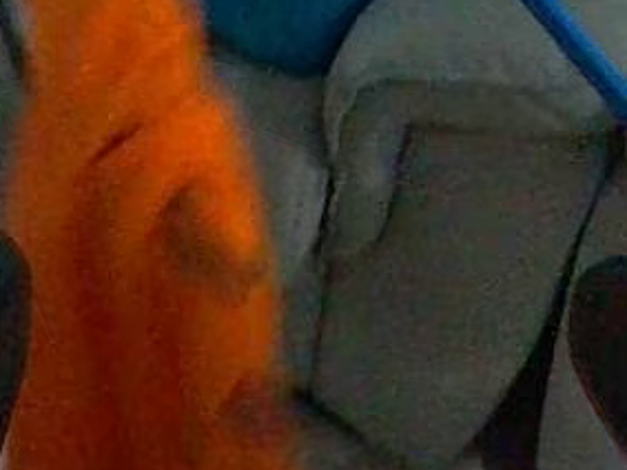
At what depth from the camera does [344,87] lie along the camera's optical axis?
2.223 ft

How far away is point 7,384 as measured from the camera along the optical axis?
0.307 feet

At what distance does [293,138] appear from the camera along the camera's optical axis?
0.74 metres

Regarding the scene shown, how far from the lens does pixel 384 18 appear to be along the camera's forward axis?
2.183 feet

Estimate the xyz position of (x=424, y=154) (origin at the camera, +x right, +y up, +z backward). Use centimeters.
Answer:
(8.5, 6.3, -70.6)

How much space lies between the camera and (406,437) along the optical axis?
0.91 metres

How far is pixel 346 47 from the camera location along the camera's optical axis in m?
0.68

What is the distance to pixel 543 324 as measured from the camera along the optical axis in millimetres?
745

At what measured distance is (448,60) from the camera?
24.63 inches

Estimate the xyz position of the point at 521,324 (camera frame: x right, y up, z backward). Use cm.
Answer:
(17.0, -7.3, -75.0)

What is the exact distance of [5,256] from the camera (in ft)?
0.30
